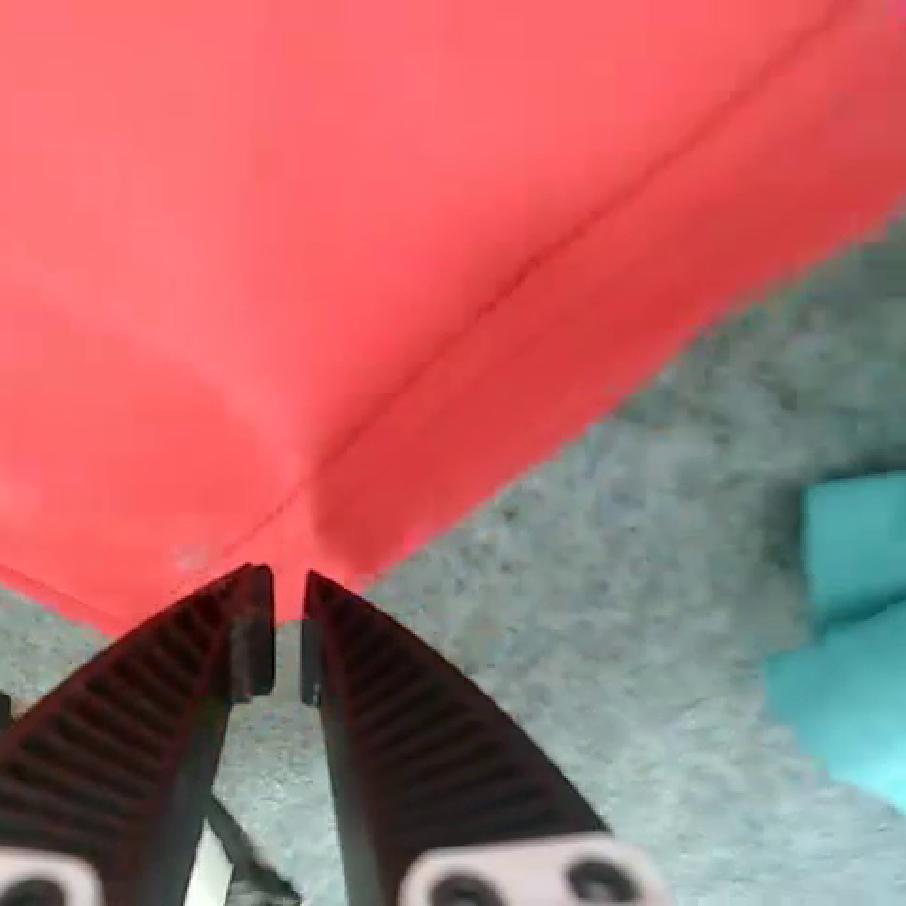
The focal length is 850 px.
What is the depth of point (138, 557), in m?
0.181
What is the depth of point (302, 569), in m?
0.173
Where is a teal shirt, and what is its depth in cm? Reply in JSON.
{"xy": [859, 625], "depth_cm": 13.5}
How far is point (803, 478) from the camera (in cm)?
14.5
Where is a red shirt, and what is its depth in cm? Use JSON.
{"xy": [236, 244], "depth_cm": 13.4}
